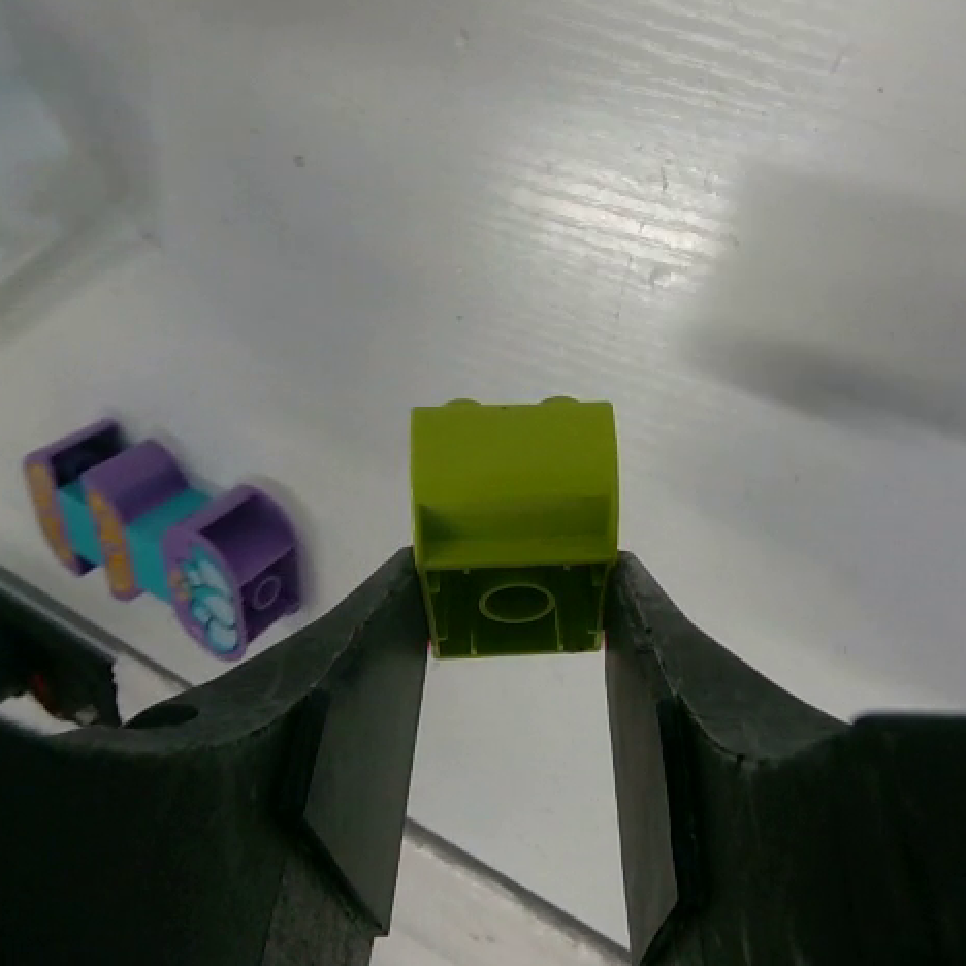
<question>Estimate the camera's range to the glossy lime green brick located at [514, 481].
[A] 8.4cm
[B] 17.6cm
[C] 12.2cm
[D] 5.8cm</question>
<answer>[C] 12.2cm</answer>
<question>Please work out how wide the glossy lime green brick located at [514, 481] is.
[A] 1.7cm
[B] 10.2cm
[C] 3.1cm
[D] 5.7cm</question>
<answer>[C] 3.1cm</answer>
